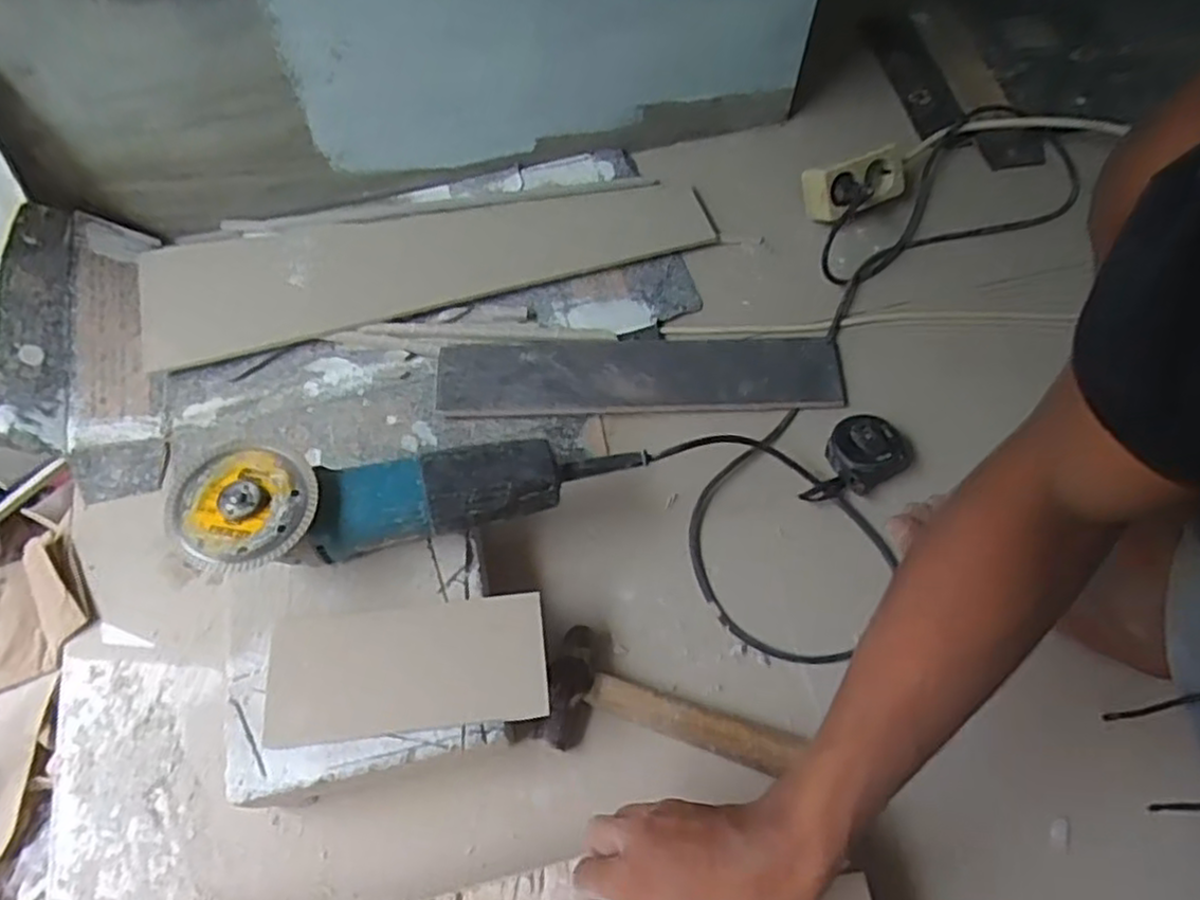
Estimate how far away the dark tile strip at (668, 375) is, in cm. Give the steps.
Endpoints: (437, 380), (843, 372)
Actual size: about 39.3 cm
Apparent size = sqrt((843 - 437)^2 + (380 - 372)^2) = 406 px
Focal length: about 750 px
Depth = focal length * actual size / apparent size = 750 * 39.3 / 406 = 72.6 cm
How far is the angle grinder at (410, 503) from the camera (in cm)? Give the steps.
Endpoints: (188, 477), (646, 465)
Actual size: about 33.8 cm
Apparent size = sqrt((646 - 188)^2 + (477 - 465)^2) = 458 px
Depth = focal length * actual size / apparent size = 750 * 33.8 / 458 = 55.3 cm
